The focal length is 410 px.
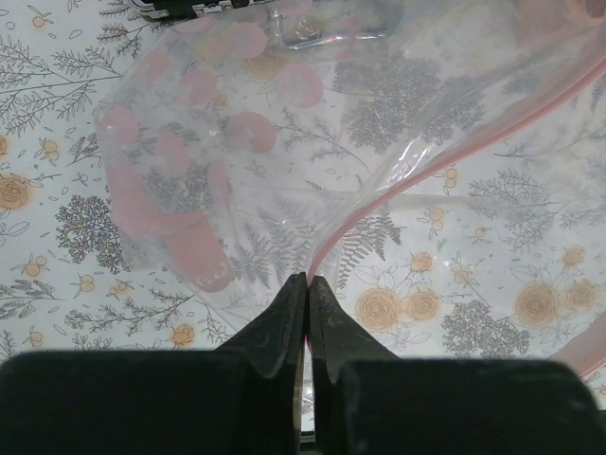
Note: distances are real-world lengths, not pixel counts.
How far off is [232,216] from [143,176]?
0.081 metres

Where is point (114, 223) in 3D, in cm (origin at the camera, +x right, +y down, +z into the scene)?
(-16.1, -0.4, 35.0)

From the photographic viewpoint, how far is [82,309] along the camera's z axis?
0.359 meters

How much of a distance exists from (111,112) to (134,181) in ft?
0.194

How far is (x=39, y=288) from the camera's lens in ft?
1.168

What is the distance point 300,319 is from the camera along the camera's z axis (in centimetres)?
10.1

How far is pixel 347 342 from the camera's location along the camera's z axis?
84mm

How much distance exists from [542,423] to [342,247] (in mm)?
326

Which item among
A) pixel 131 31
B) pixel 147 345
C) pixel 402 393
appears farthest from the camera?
pixel 147 345

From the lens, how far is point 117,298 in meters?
0.358

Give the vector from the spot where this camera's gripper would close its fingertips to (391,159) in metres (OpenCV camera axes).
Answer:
(0.074, -0.078, 0.197)

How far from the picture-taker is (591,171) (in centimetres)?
35.0

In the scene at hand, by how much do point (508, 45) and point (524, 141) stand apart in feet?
0.265

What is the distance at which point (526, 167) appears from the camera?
0.349 meters

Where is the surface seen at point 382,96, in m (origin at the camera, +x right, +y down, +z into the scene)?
(0.066, -0.110, 0.340)

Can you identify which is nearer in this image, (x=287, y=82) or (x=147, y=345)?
(x=287, y=82)

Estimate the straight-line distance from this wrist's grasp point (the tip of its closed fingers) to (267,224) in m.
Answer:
0.207

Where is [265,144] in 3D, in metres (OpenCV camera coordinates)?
(-0.031, -0.069, 0.344)

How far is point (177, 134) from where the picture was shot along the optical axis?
342 mm

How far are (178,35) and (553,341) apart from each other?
0.426 metres

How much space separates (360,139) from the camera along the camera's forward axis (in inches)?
13.55

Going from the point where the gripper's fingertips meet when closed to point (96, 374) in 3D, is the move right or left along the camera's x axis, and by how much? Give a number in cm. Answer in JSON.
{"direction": "left", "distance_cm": 1.8}

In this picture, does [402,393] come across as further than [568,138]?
No

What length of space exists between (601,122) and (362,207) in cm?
22.2

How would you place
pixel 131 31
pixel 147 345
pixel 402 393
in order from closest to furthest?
pixel 402 393, pixel 131 31, pixel 147 345

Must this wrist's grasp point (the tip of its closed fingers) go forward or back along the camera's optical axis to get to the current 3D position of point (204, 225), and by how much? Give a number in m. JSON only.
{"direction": "forward", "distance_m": 0.202}
